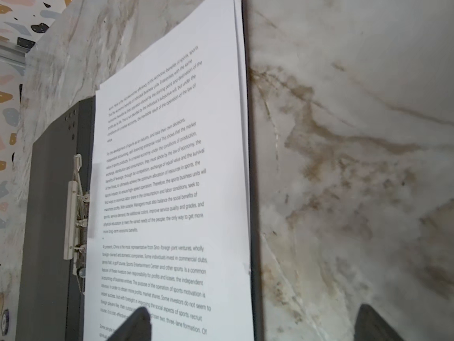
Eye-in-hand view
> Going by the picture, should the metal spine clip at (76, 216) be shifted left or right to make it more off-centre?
left
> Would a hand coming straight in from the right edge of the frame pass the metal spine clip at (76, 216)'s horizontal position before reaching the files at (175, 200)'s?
no
